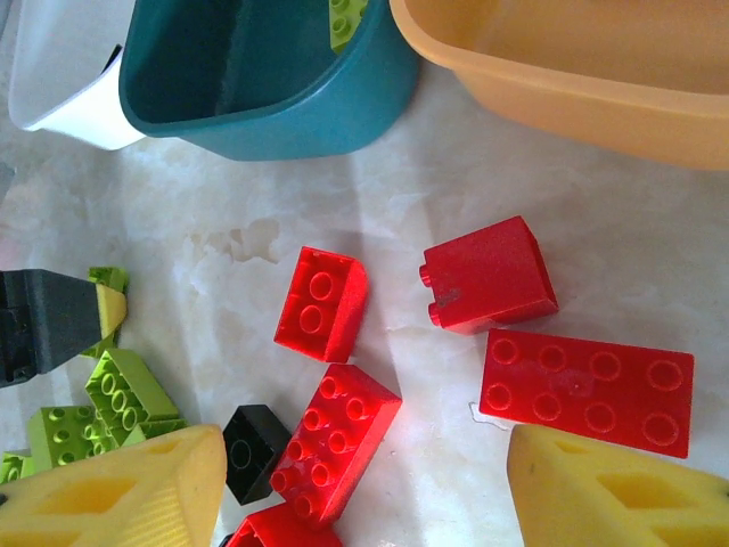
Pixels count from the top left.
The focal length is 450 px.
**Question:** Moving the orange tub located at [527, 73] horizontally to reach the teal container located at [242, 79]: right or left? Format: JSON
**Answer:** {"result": "left"}

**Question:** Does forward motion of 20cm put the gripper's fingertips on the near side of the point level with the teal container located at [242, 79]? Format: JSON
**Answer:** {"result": true}

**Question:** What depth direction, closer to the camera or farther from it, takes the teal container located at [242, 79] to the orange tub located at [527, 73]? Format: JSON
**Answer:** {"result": "closer"}

